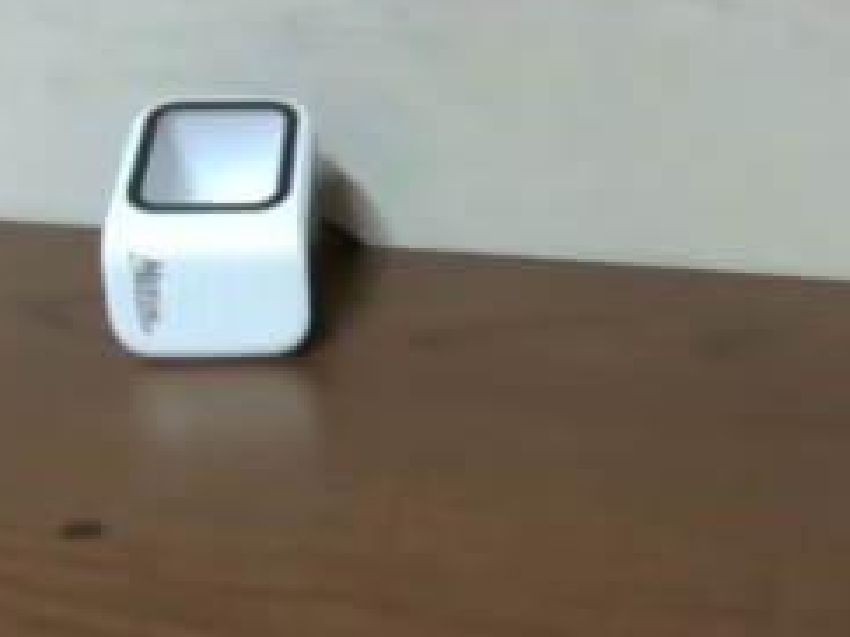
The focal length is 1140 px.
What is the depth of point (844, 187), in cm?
57.5
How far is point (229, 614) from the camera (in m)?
0.36
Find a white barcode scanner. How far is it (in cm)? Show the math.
Location: (208, 229)
Edges: (106, 227), (313, 227)
Size in the image = 313 - 106 = 207 px
True size ≈ 8.6 cm
Depth = focal length × true size / size in the image = 1140 × 8.6 / 207 = 47.4 cm
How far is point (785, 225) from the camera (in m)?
0.59
